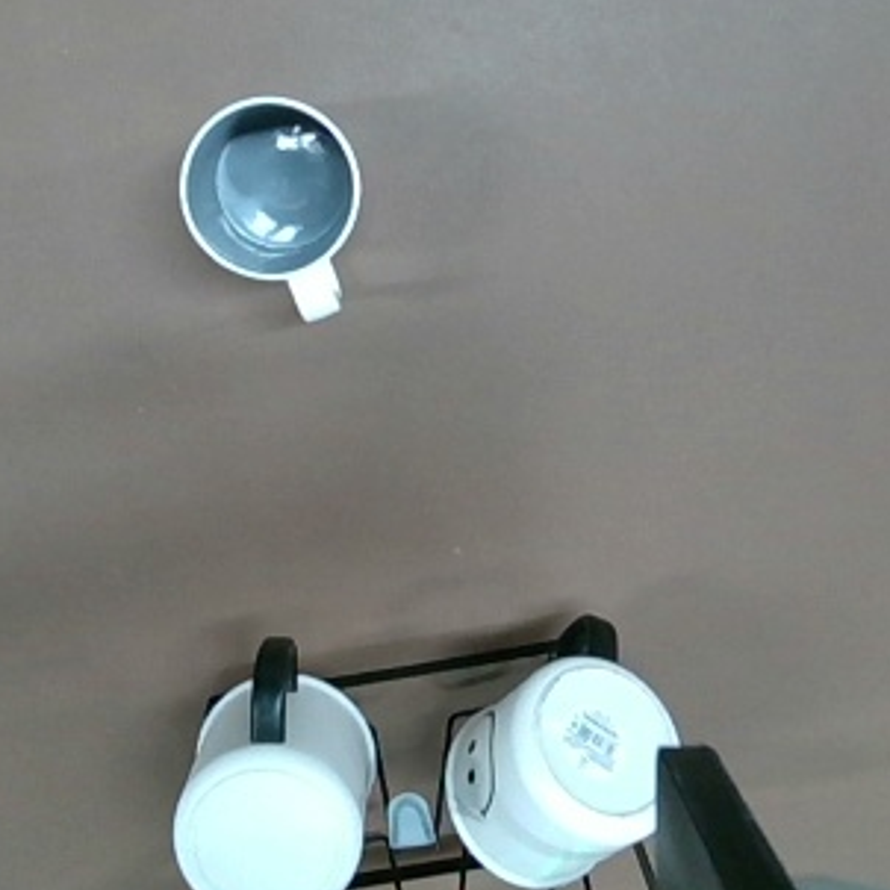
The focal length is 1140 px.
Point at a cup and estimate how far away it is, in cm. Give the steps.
Pixel: (266, 175)
Edge pixels: (253, 277), (286, 97)
Apparent span = sqrt((286 - 253)**2 + (277 - 97)**2) = 183 px
True span ~ 8.8 cm
Depth = focal length * true span / apparent span = 1140 * 8.8 / 183 = 54.8 cm
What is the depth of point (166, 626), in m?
0.643
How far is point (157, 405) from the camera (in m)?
0.622
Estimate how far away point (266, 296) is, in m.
0.613
